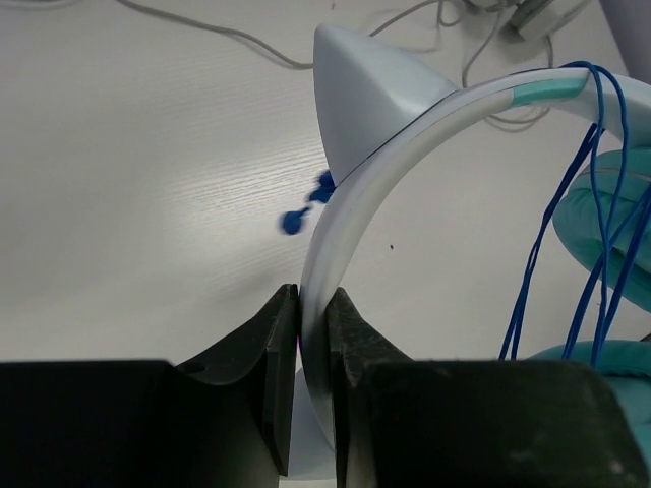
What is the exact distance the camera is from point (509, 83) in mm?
114

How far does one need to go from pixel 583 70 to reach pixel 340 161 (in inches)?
2.98

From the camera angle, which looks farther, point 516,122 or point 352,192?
point 516,122

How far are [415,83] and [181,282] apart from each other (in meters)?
0.28

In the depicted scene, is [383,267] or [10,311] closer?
[10,311]

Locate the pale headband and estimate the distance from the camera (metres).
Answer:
(407, 127), 0.115 metres

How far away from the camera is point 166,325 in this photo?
12.87 inches

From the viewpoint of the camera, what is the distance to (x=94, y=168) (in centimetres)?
32.5

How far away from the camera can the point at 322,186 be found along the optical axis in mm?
395

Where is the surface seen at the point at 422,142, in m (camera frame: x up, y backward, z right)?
(0.031, -0.114, 0.027)

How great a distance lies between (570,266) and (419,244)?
0.22 meters

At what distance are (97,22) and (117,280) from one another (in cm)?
22.5

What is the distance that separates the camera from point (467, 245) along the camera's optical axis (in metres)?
0.45

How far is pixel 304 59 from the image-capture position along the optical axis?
40.8cm

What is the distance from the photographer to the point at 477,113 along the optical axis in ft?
0.38

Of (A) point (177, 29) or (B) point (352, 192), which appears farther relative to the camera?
(A) point (177, 29)

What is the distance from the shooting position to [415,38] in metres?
0.46

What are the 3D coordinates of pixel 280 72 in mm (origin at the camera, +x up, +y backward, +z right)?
(177, -397, -48)
